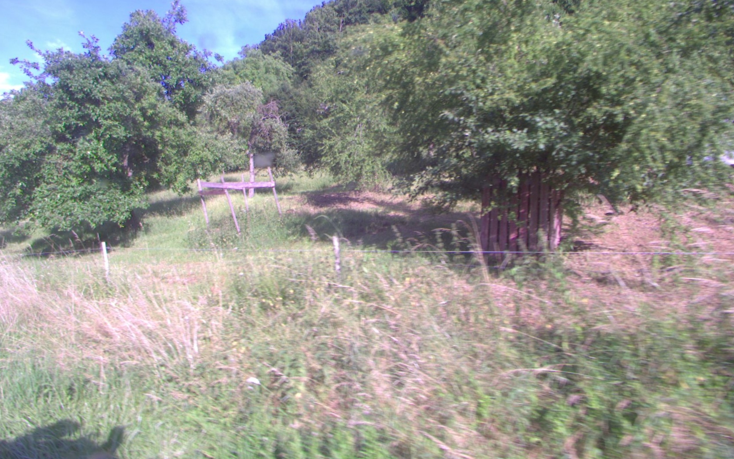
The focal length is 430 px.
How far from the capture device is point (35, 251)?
16997 mm

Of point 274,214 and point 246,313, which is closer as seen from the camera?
point 246,313

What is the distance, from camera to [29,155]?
1360 cm

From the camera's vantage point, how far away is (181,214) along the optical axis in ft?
60.4

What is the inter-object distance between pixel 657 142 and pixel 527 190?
3303 mm

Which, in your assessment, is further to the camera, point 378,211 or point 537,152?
point 378,211

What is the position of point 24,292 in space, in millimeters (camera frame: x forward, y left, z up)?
(6770, 5441, -966)

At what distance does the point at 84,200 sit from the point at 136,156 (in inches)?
215

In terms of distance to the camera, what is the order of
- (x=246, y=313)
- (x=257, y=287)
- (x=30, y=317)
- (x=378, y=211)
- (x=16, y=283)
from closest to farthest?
(x=246, y=313) → (x=257, y=287) → (x=30, y=317) → (x=16, y=283) → (x=378, y=211)

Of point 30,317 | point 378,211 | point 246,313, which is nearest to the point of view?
point 246,313

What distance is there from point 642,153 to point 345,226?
8443mm

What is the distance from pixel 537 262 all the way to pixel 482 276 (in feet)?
3.87

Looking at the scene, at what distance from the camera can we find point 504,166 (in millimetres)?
7473

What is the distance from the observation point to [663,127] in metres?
4.74

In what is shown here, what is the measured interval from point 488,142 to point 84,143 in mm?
12463

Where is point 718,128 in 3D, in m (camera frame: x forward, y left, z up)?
(5.19, -4.22, 1.16)

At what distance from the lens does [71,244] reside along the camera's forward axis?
1730 cm

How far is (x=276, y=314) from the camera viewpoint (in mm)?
5596

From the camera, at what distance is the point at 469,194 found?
8.34 metres

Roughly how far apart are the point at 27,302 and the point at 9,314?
0.46m

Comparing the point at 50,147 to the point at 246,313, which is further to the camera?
the point at 50,147

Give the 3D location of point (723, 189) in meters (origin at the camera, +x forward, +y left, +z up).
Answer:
(5.15, -4.27, 0.46)

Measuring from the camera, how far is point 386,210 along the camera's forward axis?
1547cm
